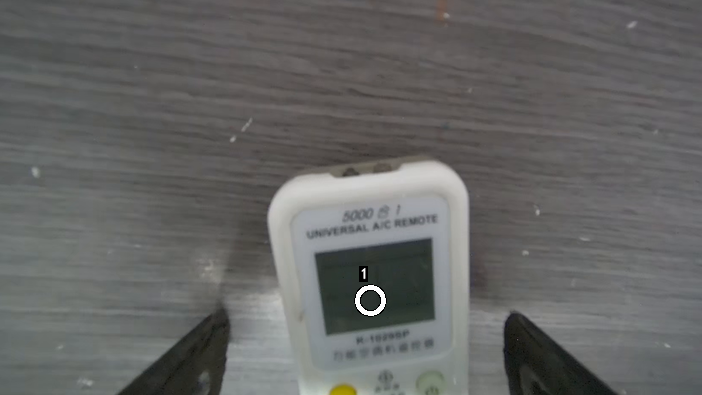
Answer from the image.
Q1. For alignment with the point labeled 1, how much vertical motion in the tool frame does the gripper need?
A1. It's 2.5 centimetres up.

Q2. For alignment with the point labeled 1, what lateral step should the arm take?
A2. Close to 0.3 centimetres to the right.

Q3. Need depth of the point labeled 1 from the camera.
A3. It's about 7.5 centimetres away.

